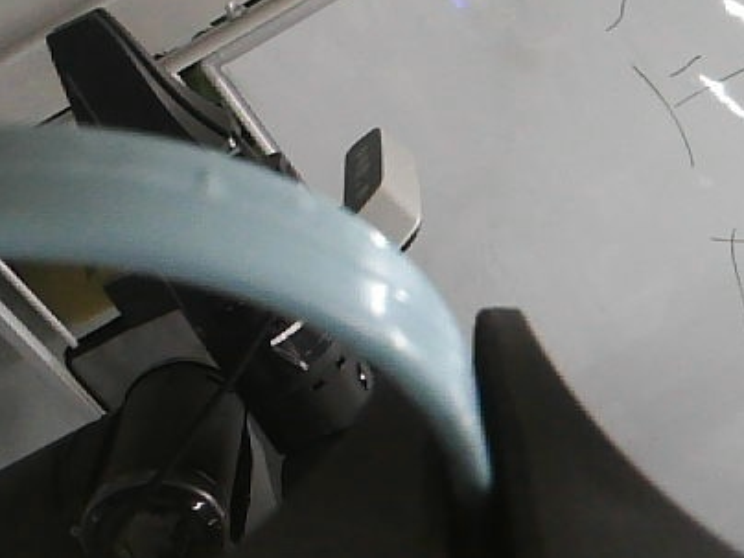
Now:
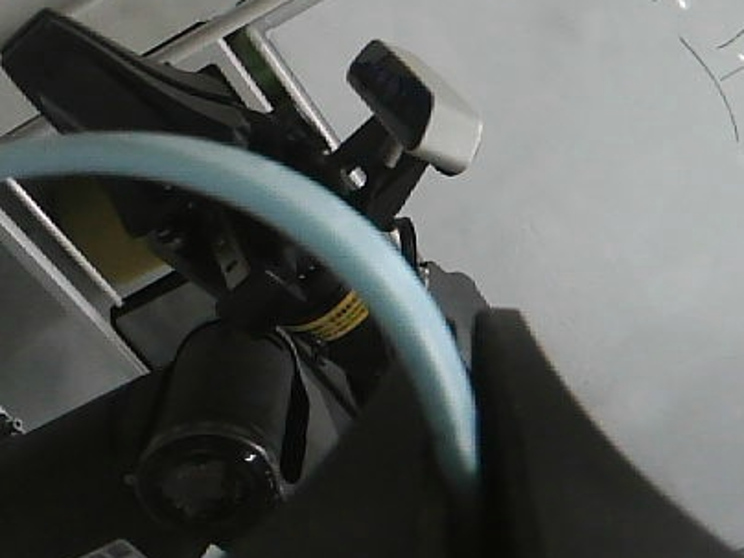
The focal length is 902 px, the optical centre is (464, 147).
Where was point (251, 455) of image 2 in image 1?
[199, 504]
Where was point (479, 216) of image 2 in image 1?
[440, 246]
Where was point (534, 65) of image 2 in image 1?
[492, 95]
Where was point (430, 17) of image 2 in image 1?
[386, 49]
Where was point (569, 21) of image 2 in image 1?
[525, 51]
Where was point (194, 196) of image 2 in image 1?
moved
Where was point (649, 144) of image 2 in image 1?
[607, 171]
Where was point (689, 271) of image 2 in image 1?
[650, 297]
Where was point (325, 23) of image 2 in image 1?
[281, 56]
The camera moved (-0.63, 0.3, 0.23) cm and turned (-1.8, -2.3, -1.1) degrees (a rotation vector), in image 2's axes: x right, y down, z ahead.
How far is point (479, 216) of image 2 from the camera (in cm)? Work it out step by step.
Same point in image 1: (440, 246)
Lens distortion: small
Without the rotation = (440, 246) rotated by (1.8, 2.3, 1.1) degrees = (475, 217)
Disparity in x = 475 - 479 = -4 px, too small to triangulate
Estimated depth ≈ 116.6 cm
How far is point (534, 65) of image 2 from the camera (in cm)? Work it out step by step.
Same point in image 1: (492, 95)
Lens distortion: small
Without the rotation = (492, 95) rotated by (1.8, 2.3, 1.1) degrees = (530, 67)
Disparity in x = 530 - 534 = -4 px, too small to triangulate
Estimated depth ≈ 108.7 cm
